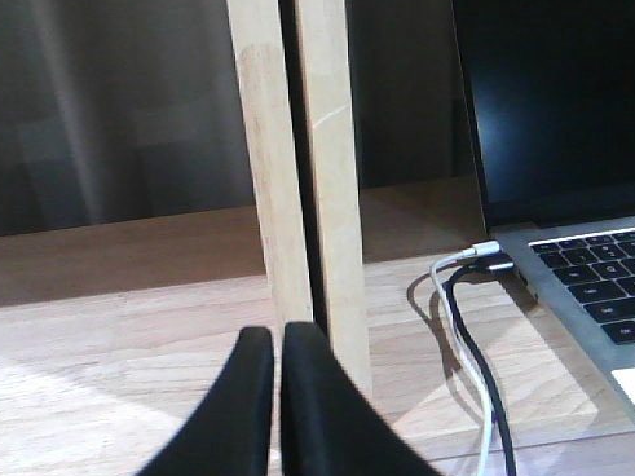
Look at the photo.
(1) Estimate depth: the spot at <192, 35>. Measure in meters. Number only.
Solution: 0.602
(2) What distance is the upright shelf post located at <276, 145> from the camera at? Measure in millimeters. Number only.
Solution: 247
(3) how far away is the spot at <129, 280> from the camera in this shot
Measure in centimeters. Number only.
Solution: 48.4
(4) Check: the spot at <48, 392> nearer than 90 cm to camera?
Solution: Yes
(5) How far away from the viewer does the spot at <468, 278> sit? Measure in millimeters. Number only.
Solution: 448
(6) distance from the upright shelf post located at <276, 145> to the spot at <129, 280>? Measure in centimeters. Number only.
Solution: 27.8
